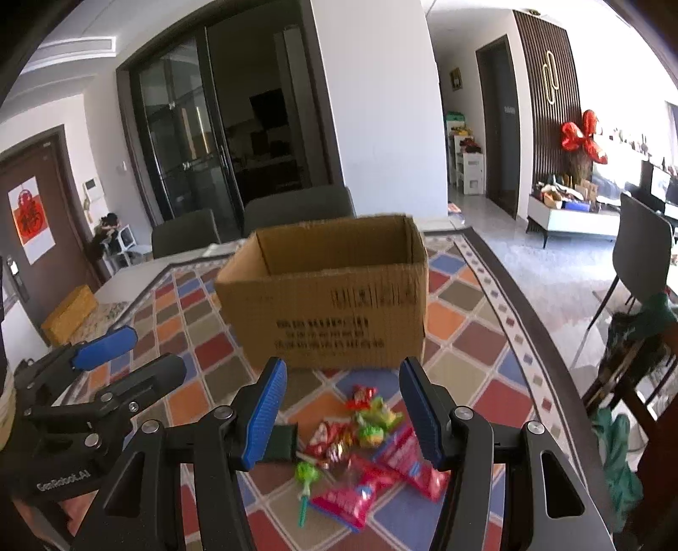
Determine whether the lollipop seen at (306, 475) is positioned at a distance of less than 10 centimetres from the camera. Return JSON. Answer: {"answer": false}
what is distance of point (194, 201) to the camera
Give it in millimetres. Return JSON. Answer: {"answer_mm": 1651}
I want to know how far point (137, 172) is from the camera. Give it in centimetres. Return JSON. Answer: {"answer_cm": 138.3}
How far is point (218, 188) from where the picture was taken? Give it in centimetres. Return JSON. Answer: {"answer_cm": 158.5}
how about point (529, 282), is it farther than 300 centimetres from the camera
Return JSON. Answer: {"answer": false}
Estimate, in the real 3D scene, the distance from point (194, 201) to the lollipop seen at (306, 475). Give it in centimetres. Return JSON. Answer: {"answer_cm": 199.7}
